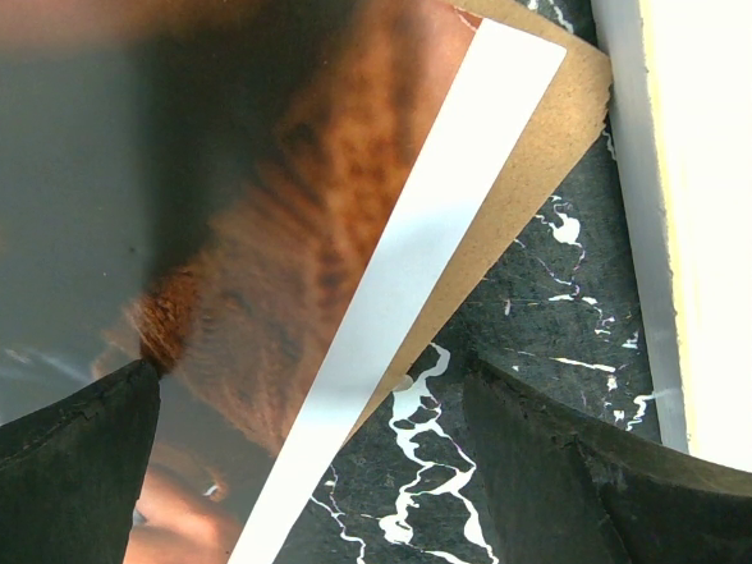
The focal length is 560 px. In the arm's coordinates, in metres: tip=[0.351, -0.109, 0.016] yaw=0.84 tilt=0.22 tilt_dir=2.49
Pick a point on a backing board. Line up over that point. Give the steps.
Backing board: pixel (541, 159)
Going straight down, the gripper lands at: (309, 370)
Gap right in the image ~ 0.047 m
Gap up in the image ~ 0.062 m
Image right, in the arm's axes = (cos(yaw), sin(yaw)) = (cos(0.84), sin(0.84)) = (0.667, 0.745)
Image up, in the arm's axes = (-sin(yaw), cos(yaw)) = (-0.745, 0.667)
Move = gap right * image right + gap up * image up = 0.047 * (0.667, 0.745) + 0.062 * (-0.745, 0.667) = (-0.015, 0.076) m
Goal = tip + move = (0.351, -0.109) + (-0.015, 0.076) = (0.336, -0.033) m
Distance to move = sqrt((-0.015)**2 + 0.076**2) = 0.077 m
Lined up already (within 0.02 m)? 0.077 >= 0.02, so no
